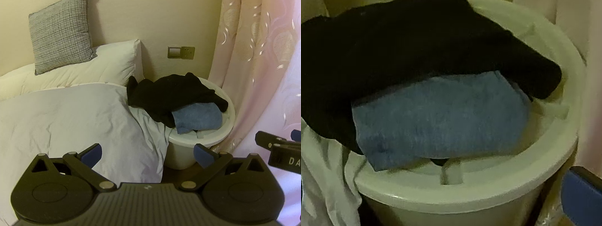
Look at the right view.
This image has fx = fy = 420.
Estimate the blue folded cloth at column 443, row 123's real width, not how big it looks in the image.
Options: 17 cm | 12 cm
12 cm

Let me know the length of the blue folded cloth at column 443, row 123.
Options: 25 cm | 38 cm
25 cm

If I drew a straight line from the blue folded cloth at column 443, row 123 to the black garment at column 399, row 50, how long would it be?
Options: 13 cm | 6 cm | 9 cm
13 cm

